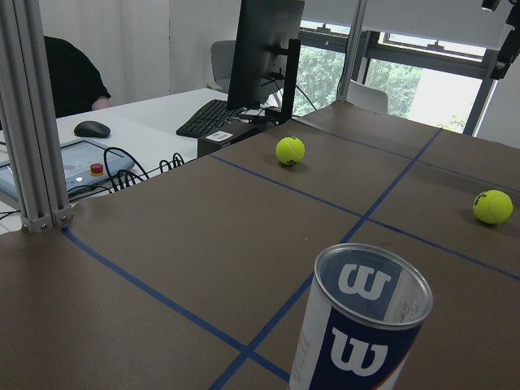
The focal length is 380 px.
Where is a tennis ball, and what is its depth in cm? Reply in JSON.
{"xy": [491, 205], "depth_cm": 74.3}
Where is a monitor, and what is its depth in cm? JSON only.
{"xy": [266, 56], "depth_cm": 122.9}
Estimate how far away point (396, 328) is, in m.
0.219
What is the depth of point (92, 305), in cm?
46.9
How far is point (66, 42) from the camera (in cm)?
158.7
